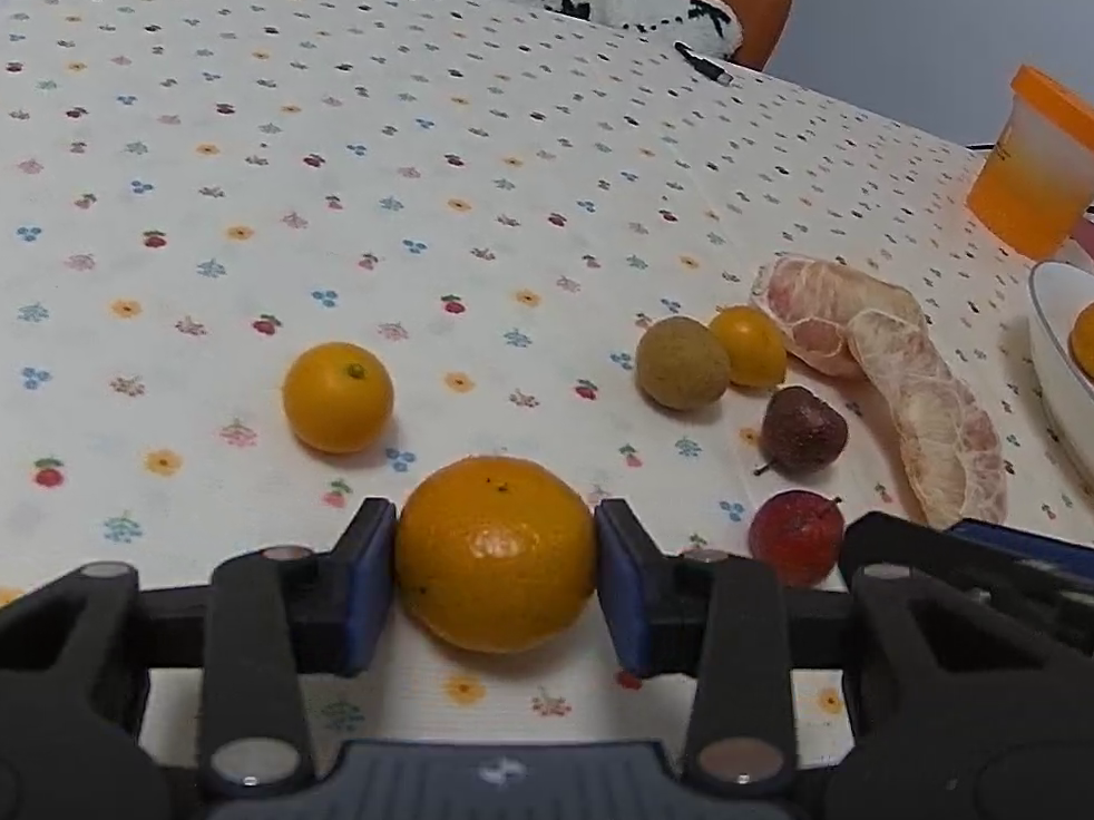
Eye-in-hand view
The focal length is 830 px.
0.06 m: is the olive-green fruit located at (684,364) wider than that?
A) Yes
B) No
B
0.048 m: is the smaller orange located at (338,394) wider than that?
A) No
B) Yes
A
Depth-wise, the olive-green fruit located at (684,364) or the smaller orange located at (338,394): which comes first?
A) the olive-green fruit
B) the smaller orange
B
